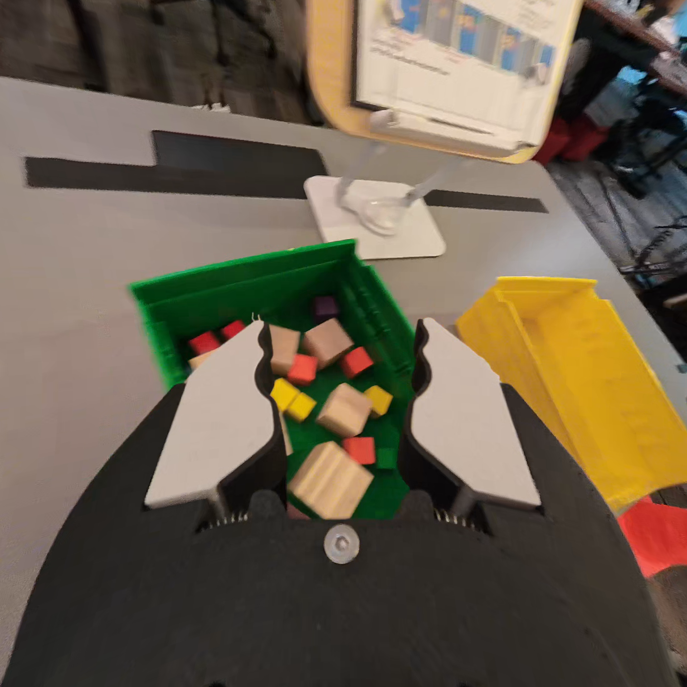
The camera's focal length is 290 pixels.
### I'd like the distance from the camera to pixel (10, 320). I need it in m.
0.264 meters.

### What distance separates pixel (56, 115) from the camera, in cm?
36.5 centimeters.

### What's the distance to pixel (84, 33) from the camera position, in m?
1.238 meters.

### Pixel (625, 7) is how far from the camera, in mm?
1720 millimeters.

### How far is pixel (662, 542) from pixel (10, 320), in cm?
197.3 centimeters.

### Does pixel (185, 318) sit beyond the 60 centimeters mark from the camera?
No.

